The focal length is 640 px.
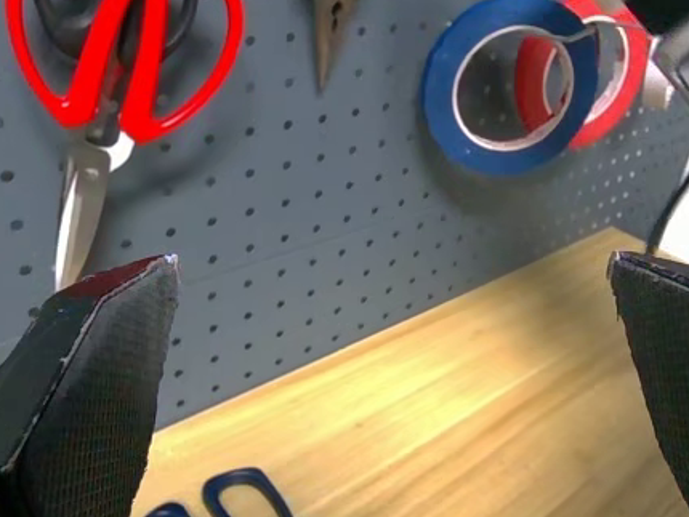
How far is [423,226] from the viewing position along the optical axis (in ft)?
1.627

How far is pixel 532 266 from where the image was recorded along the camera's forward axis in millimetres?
561

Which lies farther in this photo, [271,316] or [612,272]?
[271,316]

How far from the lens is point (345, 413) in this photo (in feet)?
1.367

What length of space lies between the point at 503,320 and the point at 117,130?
340 mm

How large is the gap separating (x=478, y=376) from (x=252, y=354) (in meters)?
0.161

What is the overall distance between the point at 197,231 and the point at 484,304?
25.2 centimetres

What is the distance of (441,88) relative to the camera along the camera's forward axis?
0.382 meters

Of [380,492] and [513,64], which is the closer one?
[380,492]

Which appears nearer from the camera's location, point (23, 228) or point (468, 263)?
point (23, 228)

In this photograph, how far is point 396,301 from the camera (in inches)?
20.42

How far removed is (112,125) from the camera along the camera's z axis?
26.4 cm

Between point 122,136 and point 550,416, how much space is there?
32.7 cm

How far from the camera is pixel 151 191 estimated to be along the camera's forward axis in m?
0.330

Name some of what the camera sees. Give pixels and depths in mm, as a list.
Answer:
- blue tape roll (510,79): 449 mm

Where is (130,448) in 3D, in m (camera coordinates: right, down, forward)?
(-0.027, 0.024, 0.081)

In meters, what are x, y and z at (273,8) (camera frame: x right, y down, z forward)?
(-0.037, -0.130, 0.320)

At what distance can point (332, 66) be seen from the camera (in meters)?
0.360
